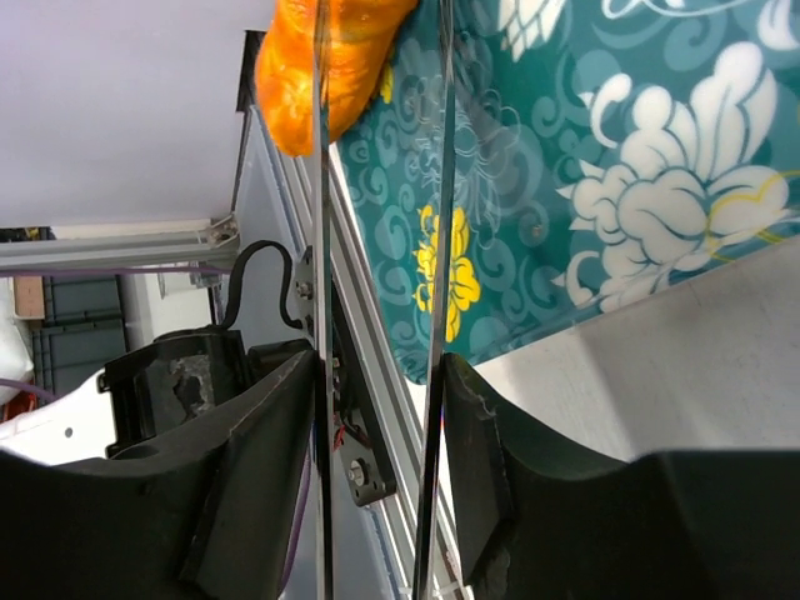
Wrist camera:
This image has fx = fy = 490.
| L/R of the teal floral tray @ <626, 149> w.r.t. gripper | Right. |
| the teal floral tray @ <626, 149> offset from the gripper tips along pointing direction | 4.5 centimetres. |
